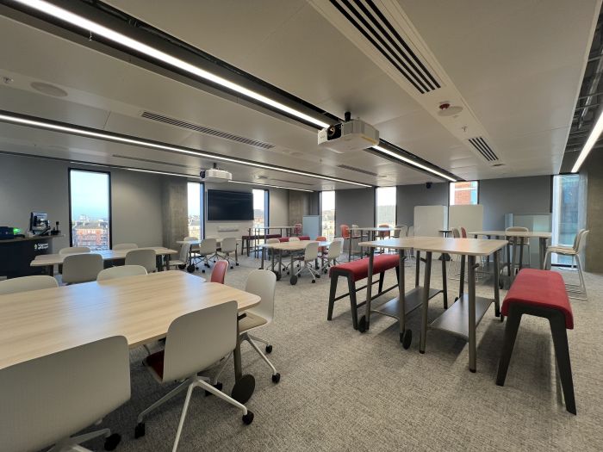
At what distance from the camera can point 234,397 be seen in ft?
5.52

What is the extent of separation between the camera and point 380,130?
12.1 feet

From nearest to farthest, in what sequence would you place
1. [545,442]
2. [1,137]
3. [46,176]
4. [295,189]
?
[545,442], [1,137], [46,176], [295,189]

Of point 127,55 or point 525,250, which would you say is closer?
point 127,55

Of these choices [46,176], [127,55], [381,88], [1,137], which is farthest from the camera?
[46,176]

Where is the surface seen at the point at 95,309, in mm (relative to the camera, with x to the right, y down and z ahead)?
(-1284, 520, 1564)

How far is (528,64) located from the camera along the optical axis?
2113 millimetres

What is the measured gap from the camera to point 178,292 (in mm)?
1923

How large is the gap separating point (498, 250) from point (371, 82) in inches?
80.3

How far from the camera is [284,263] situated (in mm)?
7328

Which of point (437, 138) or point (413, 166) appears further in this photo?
point (413, 166)

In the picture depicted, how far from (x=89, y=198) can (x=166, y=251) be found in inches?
151

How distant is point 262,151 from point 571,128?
511 centimetres

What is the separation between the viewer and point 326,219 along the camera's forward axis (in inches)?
468

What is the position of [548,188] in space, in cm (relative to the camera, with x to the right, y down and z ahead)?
(708, -109, 721)

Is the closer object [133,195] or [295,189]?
[133,195]

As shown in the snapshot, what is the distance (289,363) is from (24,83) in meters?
3.57

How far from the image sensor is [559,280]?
8.22 ft

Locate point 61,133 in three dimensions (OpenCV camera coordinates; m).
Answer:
(-3.55, -1.38, 3.72)

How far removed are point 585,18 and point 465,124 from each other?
1850 mm

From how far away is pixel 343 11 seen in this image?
157 cm

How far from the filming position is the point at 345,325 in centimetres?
308

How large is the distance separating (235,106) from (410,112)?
209 centimetres
